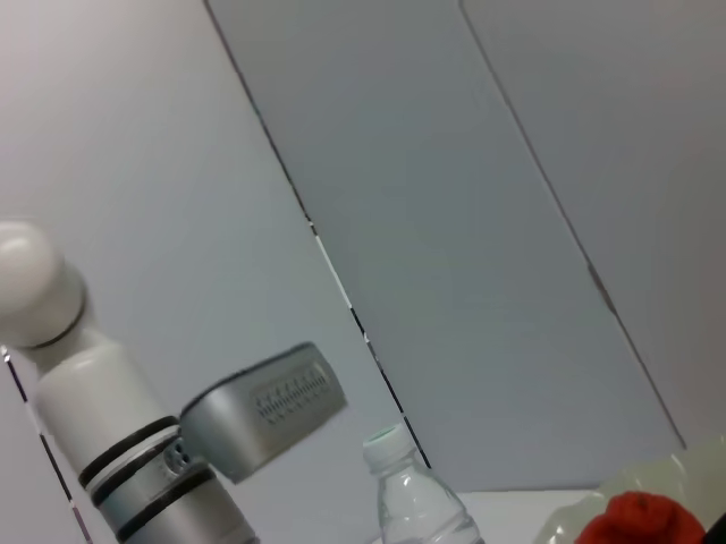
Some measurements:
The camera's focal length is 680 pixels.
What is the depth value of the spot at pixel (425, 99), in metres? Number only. 0.689
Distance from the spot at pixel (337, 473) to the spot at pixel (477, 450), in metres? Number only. 0.183
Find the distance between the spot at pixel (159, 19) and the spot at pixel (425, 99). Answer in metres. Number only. 0.448
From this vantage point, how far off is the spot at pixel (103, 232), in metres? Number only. 0.836
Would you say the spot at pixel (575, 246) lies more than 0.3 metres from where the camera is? Yes.
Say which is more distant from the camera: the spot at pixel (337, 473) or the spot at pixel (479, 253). spot at pixel (337, 473)
